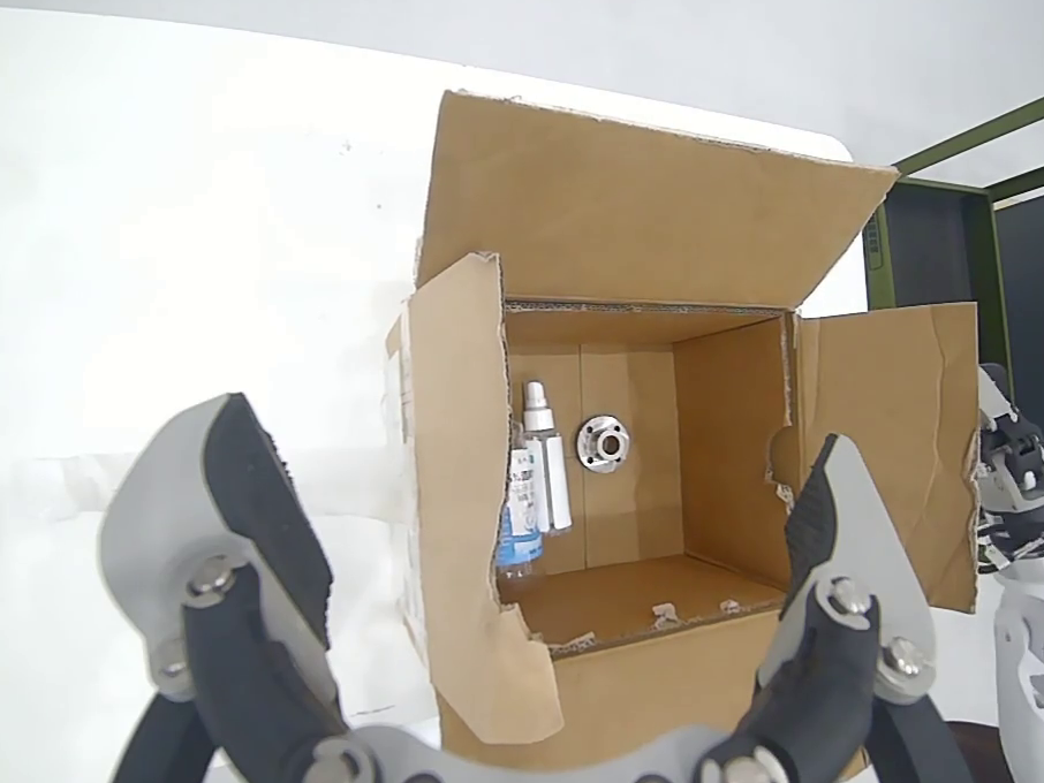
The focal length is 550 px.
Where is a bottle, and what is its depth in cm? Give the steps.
Location: (539, 427)
Endpoints: (532, 382), (560, 532)
Apparent size = √((560 − 532)² + (532 − 382)²) = 153 px
Physical size ≈ 13.7 cm
Depth = focal length × physical size ÷ apparent size = 550 × 13.7 ÷ 153 = 49.2 cm
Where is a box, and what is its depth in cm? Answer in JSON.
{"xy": [636, 271], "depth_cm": 35.9}
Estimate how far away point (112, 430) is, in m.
0.398
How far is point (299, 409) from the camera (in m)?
0.450
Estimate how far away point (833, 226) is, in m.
0.373
